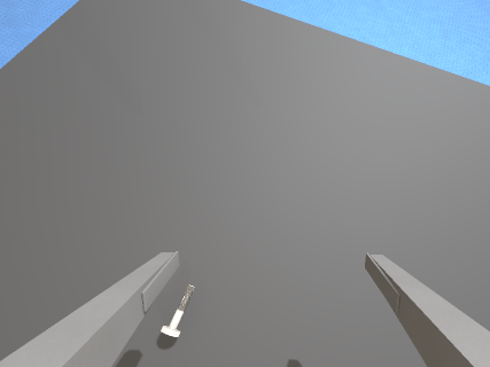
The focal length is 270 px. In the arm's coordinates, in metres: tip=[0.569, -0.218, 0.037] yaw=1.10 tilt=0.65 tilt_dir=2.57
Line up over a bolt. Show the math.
Bolt: pixel (178, 315)
Spot straight below the gripper: (265, 277)
Offset right in the image ≈ -0.059 m
Offset up in the image ≈ -0.028 m
Image right, in the arm's axes = (cos(yaw), sin(yaw)) = (cos(1.10), sin(1.10)) = (0.454, 0.891)
Image up, in the arm's axes = (-sin(yaw), cos(yaw)) = (-0.891, 0.454)
Move = offset right × image right + offset up × image up = -0.059 × (0.454, 0.891) + (-0.028) × (-0.891, 0.454) = (-0.002, -0.065) m
Target = tip + move = (0.569, -0.218) + (-0.002, -0.065) = (0.567, -0.283) m
Distance to move = √((-0.002)² + (-0.065)²) = 0.065 m
Lined up to begin with (within 0.02 m)? 0.065 ≥ 0.02, so no
